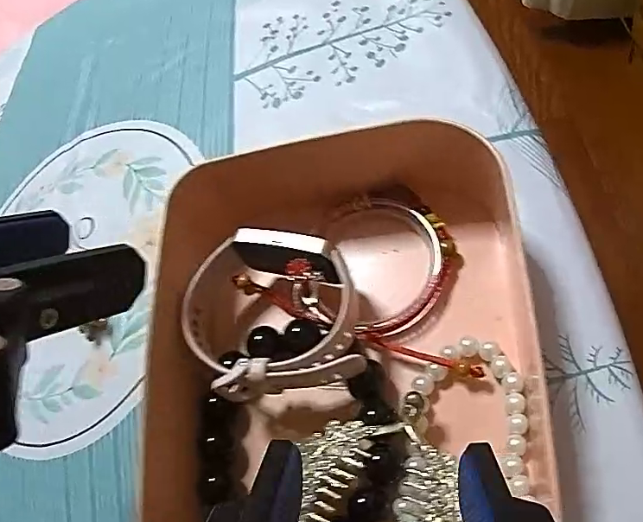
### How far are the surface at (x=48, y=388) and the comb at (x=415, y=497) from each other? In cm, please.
~19 cm

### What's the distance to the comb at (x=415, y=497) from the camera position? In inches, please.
Maybe 6 in.

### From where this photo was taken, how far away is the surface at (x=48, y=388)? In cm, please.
Roughly 25 cm.

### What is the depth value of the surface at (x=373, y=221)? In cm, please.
Maybe 22 cm.

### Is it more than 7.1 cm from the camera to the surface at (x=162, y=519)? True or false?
true

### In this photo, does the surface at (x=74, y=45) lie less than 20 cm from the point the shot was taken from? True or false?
false

